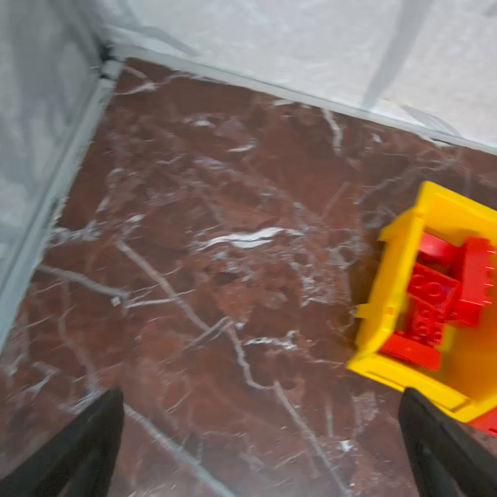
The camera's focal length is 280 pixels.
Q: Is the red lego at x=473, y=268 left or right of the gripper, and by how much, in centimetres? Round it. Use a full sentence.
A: The lateral shift required before the jaws line up with the red lego at x=473, y=268 is 21 centimetres to the right.
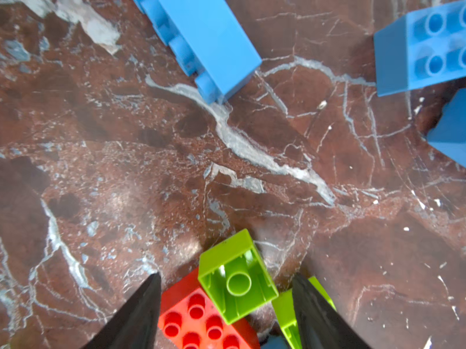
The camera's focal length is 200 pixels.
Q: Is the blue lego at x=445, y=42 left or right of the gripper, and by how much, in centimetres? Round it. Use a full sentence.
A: The lateral shift required before the jaws line up with the blue lego at x=445, y=42 is 11 centimetres to the right.
